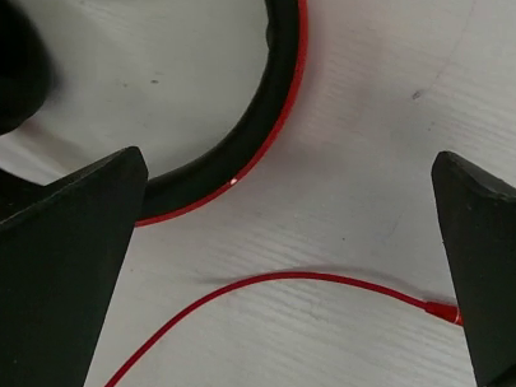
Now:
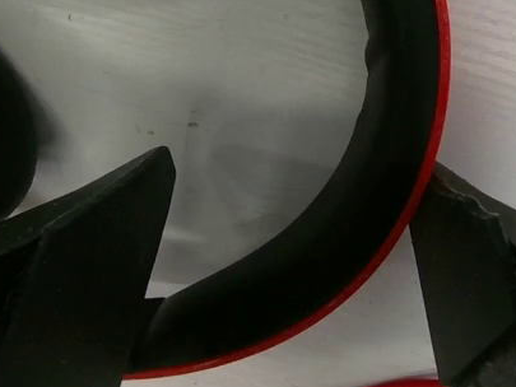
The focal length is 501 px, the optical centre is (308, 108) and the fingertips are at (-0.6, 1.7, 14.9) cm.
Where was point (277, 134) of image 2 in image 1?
[207, 92]
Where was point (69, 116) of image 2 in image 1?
[73, 70]
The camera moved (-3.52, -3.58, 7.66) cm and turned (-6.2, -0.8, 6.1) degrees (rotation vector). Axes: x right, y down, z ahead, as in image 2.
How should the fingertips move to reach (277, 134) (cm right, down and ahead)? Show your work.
Match in image 1: (207, 92)
Lens distortion: small
Without the rotation = (207, 92) rotated by (6.2, 0.8, -6.1) degrees = (209, 48)
Disparity in y = 48 − 134 = -86 px
Pixels from centre = 48 − 108 = -60 px
Depth = (focal length × move down − pixels from centre × move ahead) / disparity = (501 × (-3.58) − (-60) × 7.66) / (-86) = (-1793.58 − (-459.6)) / (-86) = -1333.98 / (-86) = 15.5 cm
Right of the camera = (x − centre x) × depth / focal length = (277 − 308) × 15.5 / 501 = -1.0 cm
Down from the camera = (y − centre y) × depth / focal length = (134 − 108) × 15.5 / 501 = 0.8 cm
Offset = (right, down, depth) − fingertips = (-1.0, 0.8, 15.5) − (-0.6, 1.7, 14.9) = (-0.4, -0.9, 0.6) cm
Would the fingertips close on that exact spot? maybe
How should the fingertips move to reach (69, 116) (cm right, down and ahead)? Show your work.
Match in image 1: (73, 70)
Lens distortion: small
Without the rotation = (73, 70) rotated by (6.2, 0.8, -6.1) degrees = (73, 40)
Disparity in y = 40 − 116 = -76 px
Pixels from centre = 40 − 108 = -68 px
Depth = (focal length × move down − pixels from centre × move ahead) / disparity = (501 × (-3.58) − (-68) × 7.66) / (-76) = (-1793.58 − (-520.88)) / (-76) = -1272.7 / (-76) = 16.7 cm
Right of the camera = (x − centre x) × depth / focal length = (69 − 308) × 16.7 / 501 = -8.0 cm
Down from the camera = (y − centre y) × depth / focal length = (116 − 108) × 16.7 / 501 = 0.3 cm
Offset = (right, down, depth) − fingertips = (-8.0, 0.3, 16.7) − (-0.6, 1.7, 14.9) = (-7.4, -1.4, 1.8) cm
Would the fingertips close on that exact spot? no
